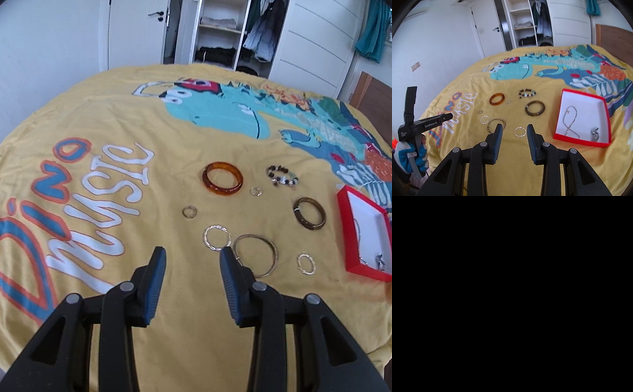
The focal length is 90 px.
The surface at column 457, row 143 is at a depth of 28.5 centimetres.
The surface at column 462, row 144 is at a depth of 28.2 centimetres.
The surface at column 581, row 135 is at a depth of 22.9 centimetres.
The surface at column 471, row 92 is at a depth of 53.3 centimetres.
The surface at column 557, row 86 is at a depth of 41.0 centimetres.
